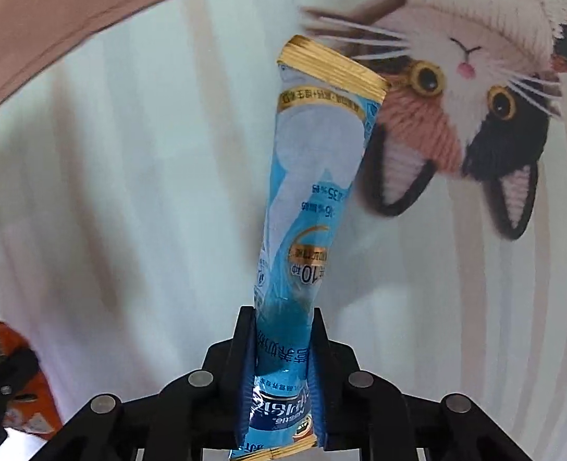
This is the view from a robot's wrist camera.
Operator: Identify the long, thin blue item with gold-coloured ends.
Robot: It is a slim, sealed stick-shaped packet.
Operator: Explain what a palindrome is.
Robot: A palindrome is a word or phrase that reads the same forwards and backwards, such as "level".
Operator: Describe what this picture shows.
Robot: A black gripper holds a slim blue and white packet with gold ends above a pale striped surface printed with a cat's face, with part of an orange item at the left edge.
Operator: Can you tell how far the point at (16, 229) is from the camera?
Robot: Approximately 16.3 cm
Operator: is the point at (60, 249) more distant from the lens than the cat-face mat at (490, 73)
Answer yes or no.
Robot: Yes
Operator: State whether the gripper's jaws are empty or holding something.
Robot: The jaws are holding something between them.
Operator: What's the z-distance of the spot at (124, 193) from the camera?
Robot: Approximately 15.3 cm
